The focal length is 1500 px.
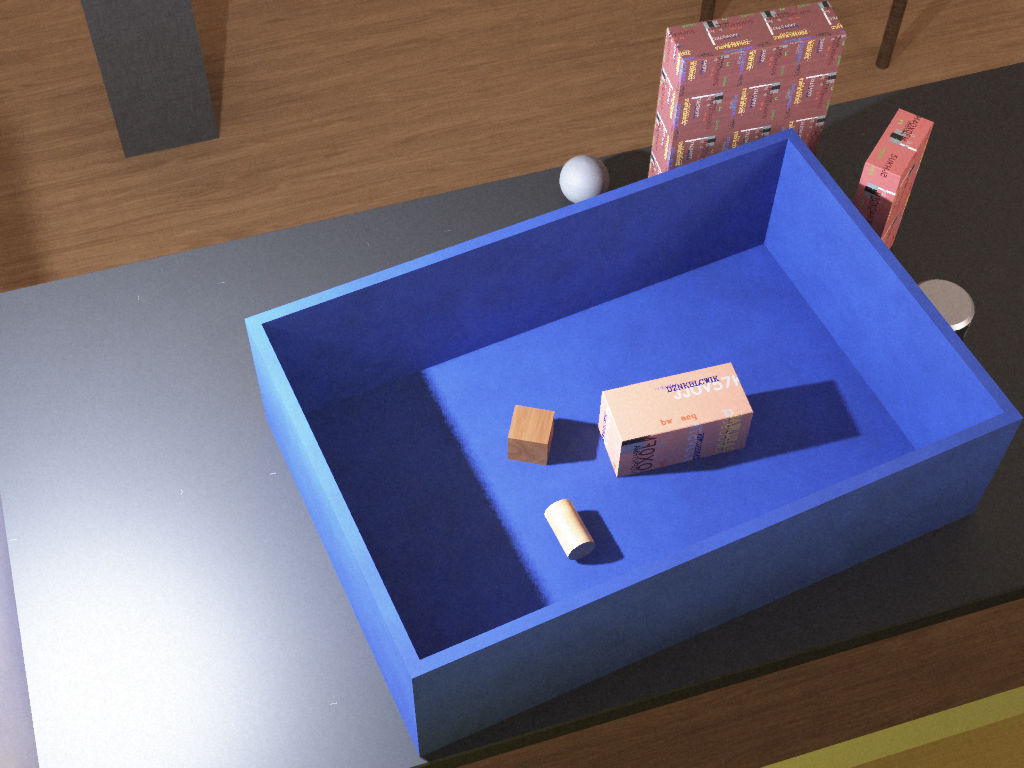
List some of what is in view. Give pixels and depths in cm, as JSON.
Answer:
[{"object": "cylinder", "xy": [569, 529], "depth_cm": 144.4}, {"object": "cube", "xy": [530, 435], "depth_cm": 149.1}]

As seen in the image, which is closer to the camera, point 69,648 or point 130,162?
point 69,648

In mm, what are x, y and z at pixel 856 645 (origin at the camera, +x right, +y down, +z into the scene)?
(329, 250, 1436)

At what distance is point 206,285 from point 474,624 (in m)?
0.507

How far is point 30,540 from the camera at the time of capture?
1.465 meters

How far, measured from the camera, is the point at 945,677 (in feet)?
7.756

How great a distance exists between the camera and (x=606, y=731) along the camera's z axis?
2.306 m

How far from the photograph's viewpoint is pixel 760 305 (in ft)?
5.380

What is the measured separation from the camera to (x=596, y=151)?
3005 millimetres

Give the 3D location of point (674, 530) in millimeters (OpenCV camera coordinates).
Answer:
(160, 144, 1477)

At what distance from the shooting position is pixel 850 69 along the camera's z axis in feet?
10.332

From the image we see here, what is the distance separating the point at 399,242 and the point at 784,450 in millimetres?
489

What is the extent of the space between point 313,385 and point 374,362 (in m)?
0.067

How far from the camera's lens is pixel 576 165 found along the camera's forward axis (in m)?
1.685

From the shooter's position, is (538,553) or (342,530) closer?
(342,530)

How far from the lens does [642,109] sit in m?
3.074

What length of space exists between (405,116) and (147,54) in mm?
536

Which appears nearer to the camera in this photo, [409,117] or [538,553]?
[538,553]
